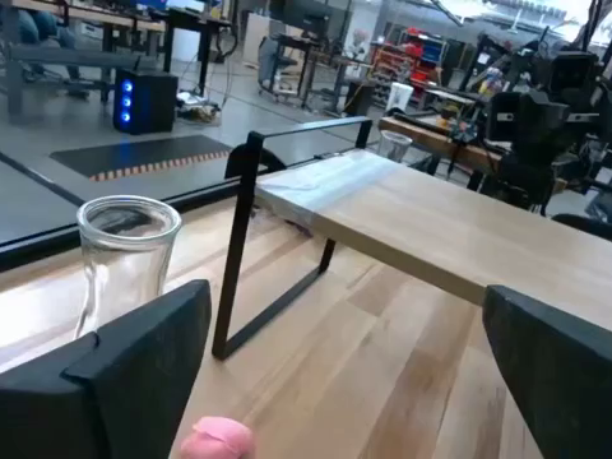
Q: the depth at point (282,46) (metres)?
A: 5.44
Q: I'm wondering how far point (282,46) is from point (265,259). [metres]
A: 5.54
Q: Quick one: depth of point (571,436) (metres)?
A: 0.07
